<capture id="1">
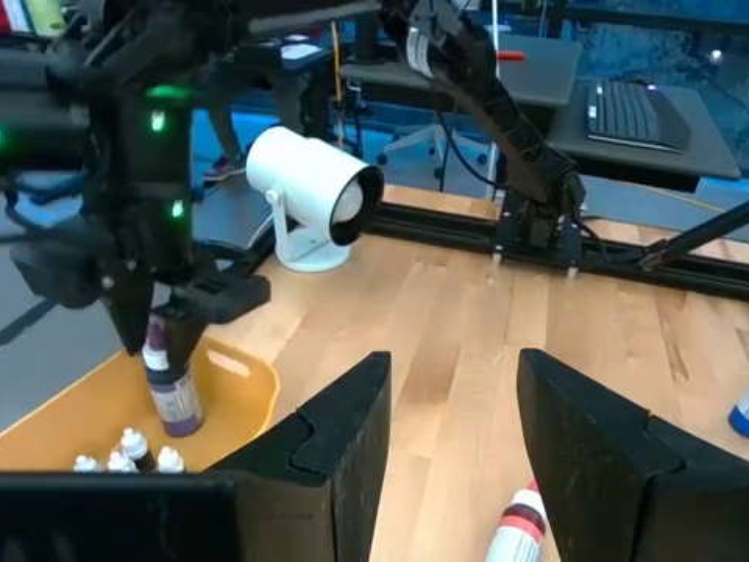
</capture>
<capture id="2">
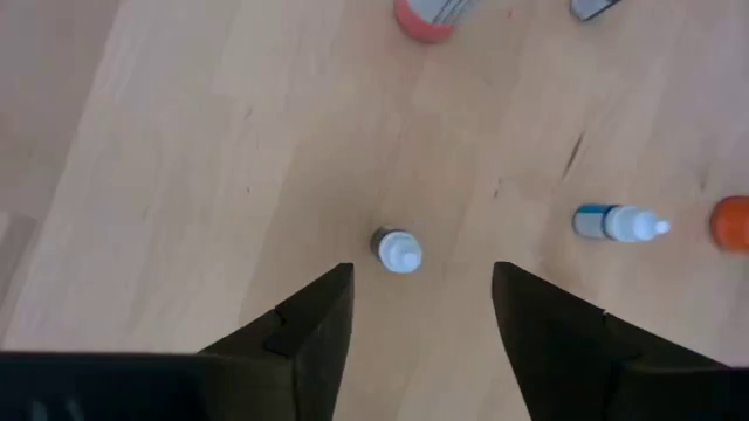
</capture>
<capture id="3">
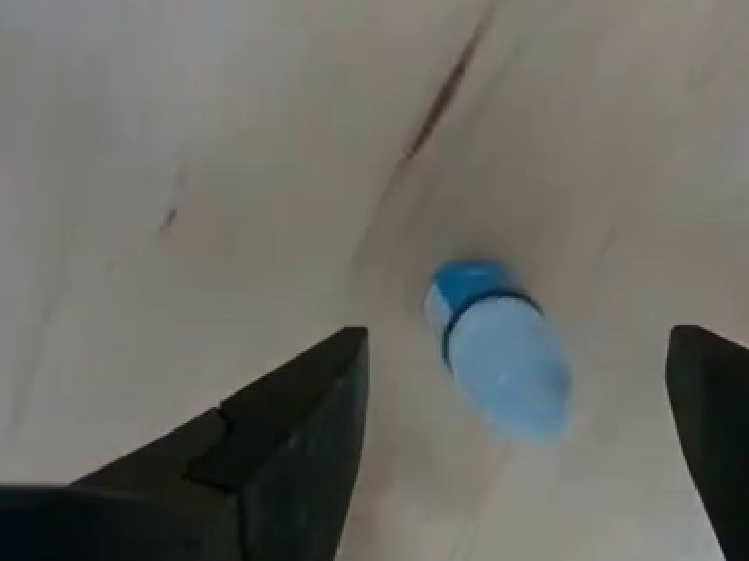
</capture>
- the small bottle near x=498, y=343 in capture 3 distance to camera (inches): 4.2
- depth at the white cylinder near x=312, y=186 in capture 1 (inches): 24.2
